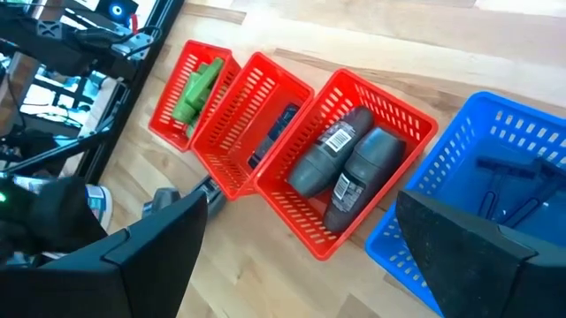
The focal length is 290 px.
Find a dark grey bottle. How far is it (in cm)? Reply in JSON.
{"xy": [317, 169], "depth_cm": 28.8}
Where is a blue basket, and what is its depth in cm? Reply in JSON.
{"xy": [500, 129], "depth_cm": 23.0}
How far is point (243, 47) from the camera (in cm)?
45.5
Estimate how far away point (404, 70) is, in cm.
30.6
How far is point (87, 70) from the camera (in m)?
0.525
